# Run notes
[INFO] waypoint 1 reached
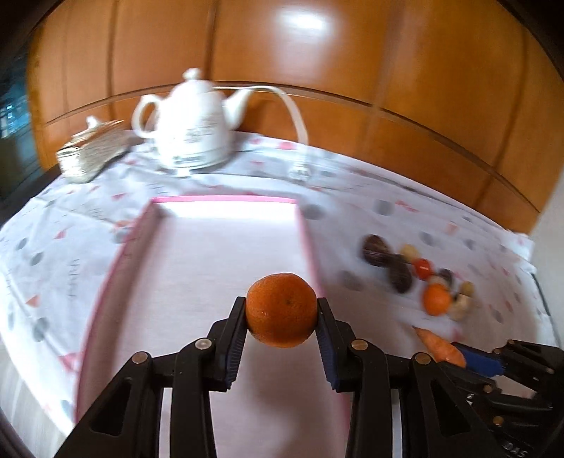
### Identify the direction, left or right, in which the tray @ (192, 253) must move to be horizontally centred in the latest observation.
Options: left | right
right

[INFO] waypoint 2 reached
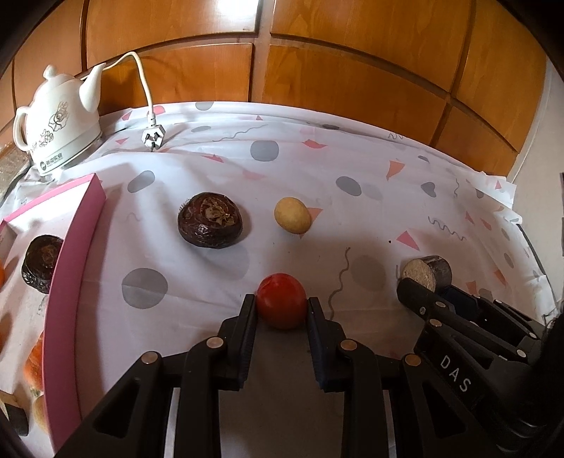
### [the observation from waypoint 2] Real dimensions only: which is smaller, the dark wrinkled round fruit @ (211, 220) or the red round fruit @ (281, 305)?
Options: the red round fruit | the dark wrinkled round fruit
the red round fruit

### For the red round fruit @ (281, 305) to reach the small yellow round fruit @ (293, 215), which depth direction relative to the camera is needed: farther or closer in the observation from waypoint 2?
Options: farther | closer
farther

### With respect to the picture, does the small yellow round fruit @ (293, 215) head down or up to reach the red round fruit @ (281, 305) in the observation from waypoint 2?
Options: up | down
down

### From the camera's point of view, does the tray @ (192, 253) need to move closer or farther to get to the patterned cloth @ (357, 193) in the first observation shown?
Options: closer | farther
farther

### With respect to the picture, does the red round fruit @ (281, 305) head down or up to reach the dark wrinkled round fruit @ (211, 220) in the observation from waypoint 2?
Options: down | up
up

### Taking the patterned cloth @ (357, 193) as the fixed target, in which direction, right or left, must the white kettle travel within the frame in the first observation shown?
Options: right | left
right

